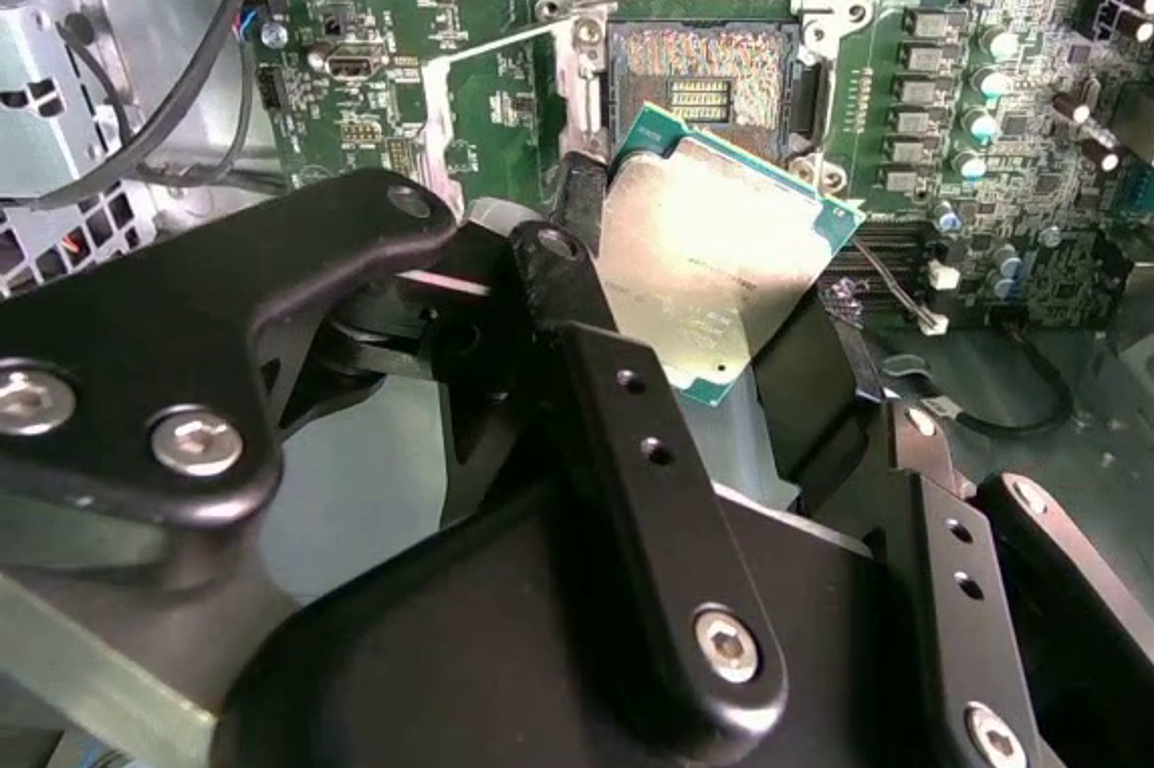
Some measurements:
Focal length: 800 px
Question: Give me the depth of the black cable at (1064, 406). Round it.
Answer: 27 cm

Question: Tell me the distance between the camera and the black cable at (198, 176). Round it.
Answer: 29 cm

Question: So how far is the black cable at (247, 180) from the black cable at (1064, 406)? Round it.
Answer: 30 cm

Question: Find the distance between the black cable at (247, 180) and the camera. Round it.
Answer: 29 cm

